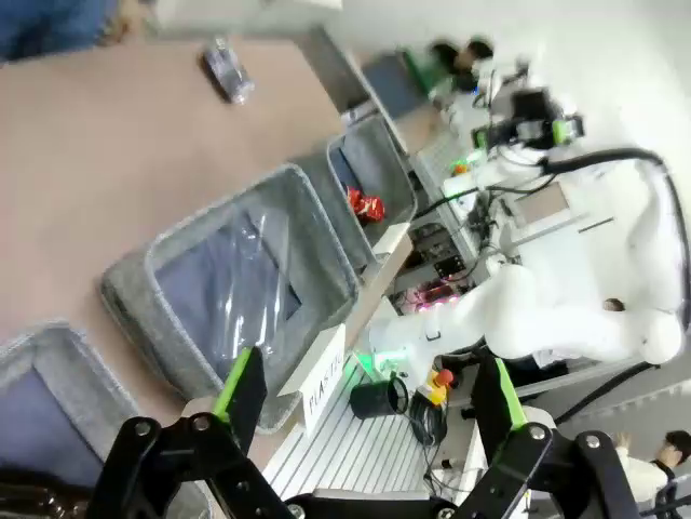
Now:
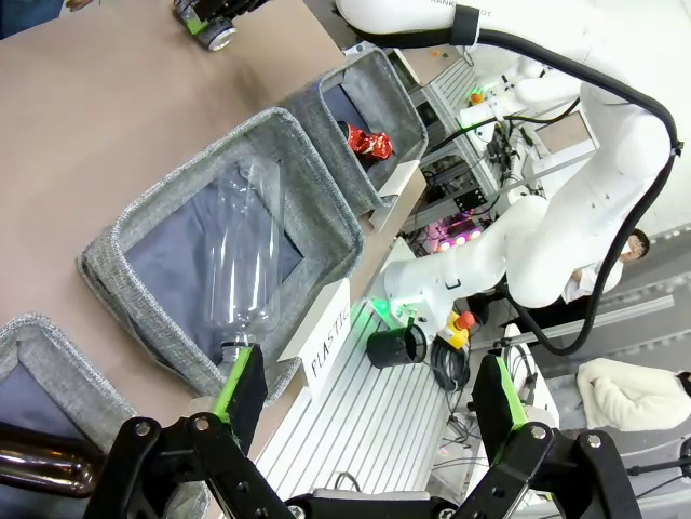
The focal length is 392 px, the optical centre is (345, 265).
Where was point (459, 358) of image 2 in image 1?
[436, 414]
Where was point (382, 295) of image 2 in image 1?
[367, 350]
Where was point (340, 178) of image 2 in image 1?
[340, 234]
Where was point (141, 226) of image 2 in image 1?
[159, 257]
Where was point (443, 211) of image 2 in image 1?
[421, 276]
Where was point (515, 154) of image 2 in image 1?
[494, 223]
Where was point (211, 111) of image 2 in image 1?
[225, 161]
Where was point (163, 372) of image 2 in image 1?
[169, 397]
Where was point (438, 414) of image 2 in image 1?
[417, 464]
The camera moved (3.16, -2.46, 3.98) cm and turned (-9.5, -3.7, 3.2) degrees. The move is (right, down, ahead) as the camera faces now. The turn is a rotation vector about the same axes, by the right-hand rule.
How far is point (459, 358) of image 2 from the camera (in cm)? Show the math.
Match in image 1: (436, 414)
Lens distortion: too large to triangulate
Depth ~ 100.1 cm
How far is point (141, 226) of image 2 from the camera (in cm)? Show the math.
Match in image 1: (159, 257)
Lens distortion: too large to triangulate
Depth ~ 36.3 cm
